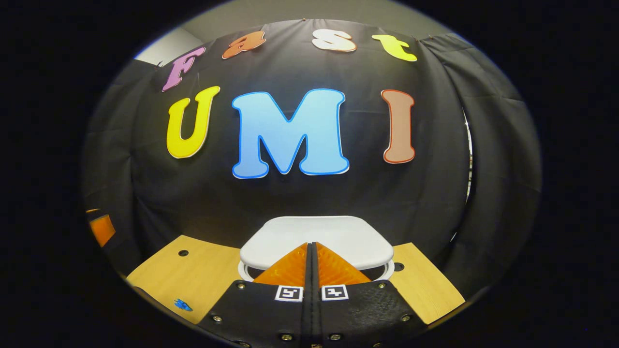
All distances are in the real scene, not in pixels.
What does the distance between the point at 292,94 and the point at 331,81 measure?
0.140m

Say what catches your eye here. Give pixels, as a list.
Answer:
- white plastic bin lid [316,239]

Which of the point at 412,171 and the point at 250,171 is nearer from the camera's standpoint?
the point at 250,171

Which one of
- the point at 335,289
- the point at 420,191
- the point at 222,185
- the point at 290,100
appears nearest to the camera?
the point at 335,289

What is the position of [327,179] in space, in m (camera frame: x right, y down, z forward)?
(0.052, 0.001, 0.462)

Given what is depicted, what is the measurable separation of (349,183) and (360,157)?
97 mm

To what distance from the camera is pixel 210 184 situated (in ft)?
1.496

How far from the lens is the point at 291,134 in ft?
1.368

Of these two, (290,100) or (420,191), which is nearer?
(290,100)

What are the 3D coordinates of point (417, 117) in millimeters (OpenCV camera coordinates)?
(401, -260, 436)

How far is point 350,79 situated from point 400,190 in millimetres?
481

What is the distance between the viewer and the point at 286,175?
0.450 m

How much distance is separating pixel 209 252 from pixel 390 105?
0.951 meters

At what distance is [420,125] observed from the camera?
444mm

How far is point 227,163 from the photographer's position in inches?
17.25

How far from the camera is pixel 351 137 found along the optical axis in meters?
0.440

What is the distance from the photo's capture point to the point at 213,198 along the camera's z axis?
18.54 inches

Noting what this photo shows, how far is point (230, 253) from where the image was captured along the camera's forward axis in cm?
50.4
